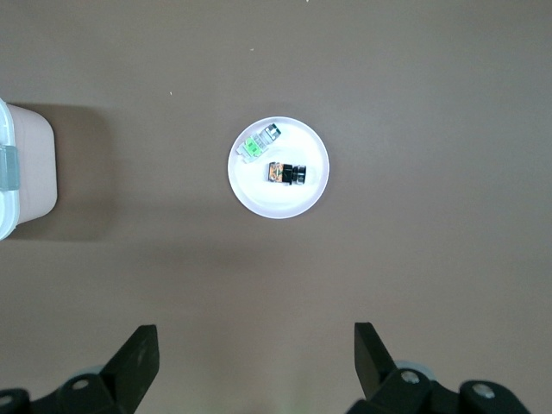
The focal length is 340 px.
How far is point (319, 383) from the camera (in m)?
0.68
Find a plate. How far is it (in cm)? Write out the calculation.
Position in the image: (299, 147)
Edges: (278, 116), (278, 218)
Size in pixels = 218 - 116 = 102 px
True size ≈ 18.6 cm
Depth = focal length · true size / size in pixels = 340 · 18.6 / 102 = 62.0 cm
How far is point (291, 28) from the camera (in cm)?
59.0
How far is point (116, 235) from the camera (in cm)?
64.6
